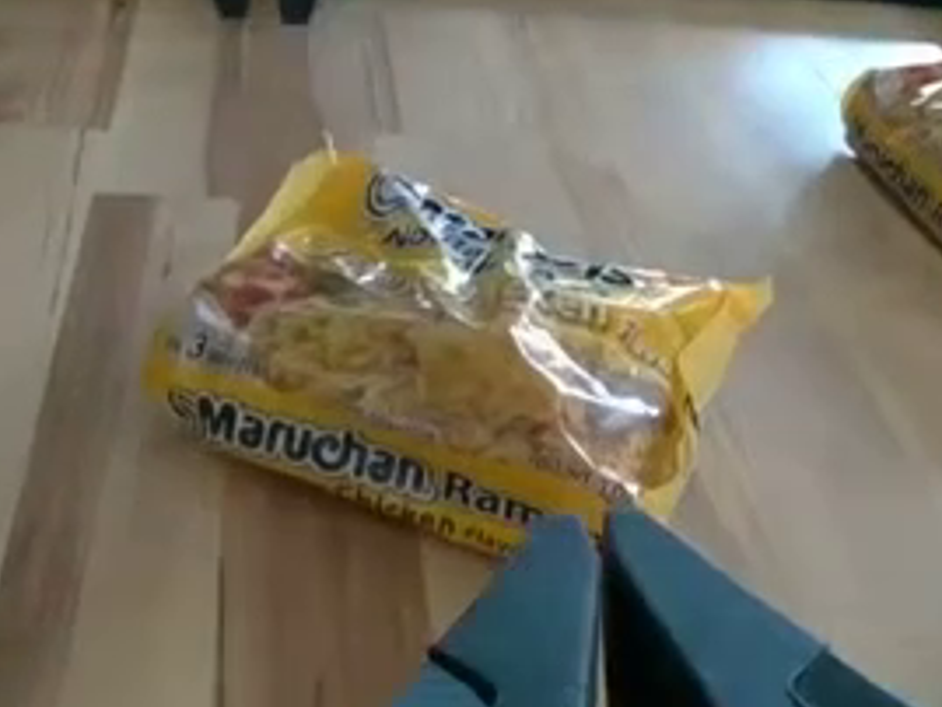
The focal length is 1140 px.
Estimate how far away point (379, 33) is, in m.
0.472
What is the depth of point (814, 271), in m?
0.371
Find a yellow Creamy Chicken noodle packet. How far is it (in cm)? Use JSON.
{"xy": [463, 376], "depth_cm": 24.3}
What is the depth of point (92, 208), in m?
0.343
